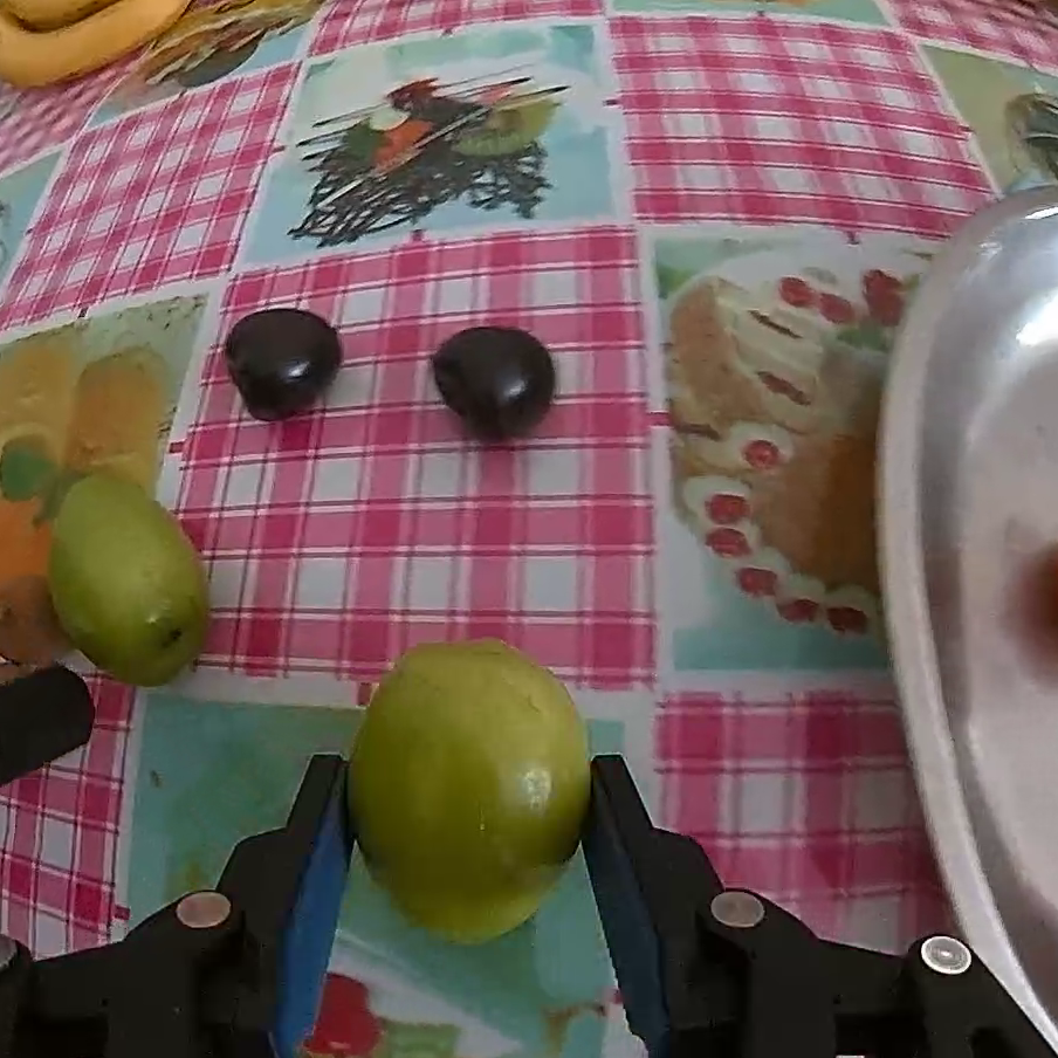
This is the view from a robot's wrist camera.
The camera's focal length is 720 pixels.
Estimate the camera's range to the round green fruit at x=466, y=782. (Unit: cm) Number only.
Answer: 9.7
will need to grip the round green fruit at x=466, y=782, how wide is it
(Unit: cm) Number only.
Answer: 3.8
